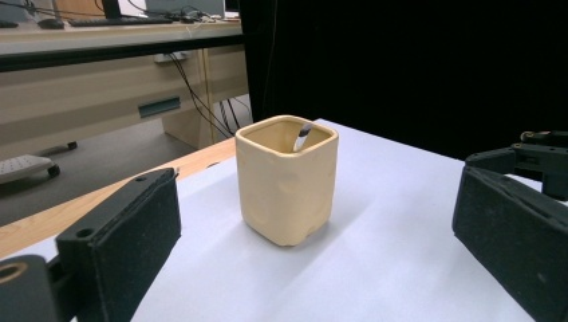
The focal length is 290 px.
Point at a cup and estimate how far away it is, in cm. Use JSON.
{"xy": [287, 177], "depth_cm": 25.0}
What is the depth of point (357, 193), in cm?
38.2
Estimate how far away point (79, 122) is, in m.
1.221
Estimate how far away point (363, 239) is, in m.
0.308
